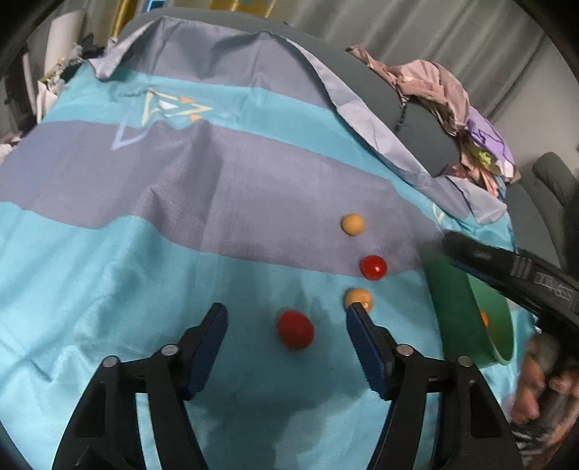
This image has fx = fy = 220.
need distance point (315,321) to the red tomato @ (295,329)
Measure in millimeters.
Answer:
35 mm.
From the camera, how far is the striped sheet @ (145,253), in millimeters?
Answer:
134 mm.
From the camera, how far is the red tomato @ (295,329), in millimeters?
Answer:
148 mm.
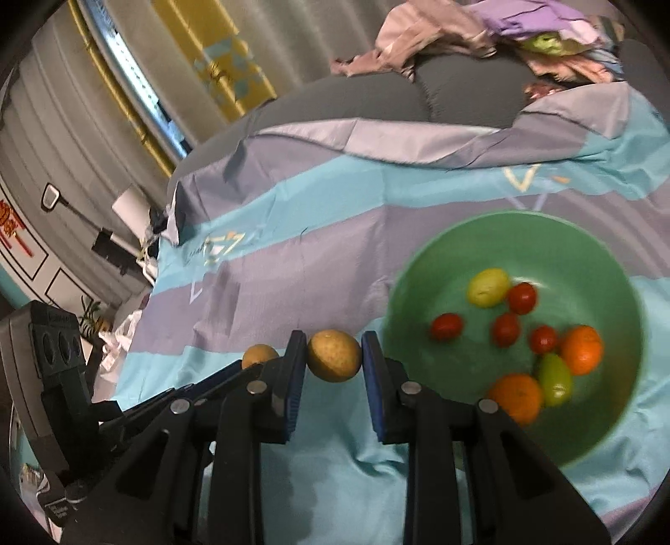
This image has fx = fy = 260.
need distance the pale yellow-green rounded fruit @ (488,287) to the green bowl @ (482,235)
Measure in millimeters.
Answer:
47 mm.
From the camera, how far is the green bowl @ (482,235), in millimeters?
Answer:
199 mm.
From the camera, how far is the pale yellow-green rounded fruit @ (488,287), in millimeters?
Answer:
199 mm.
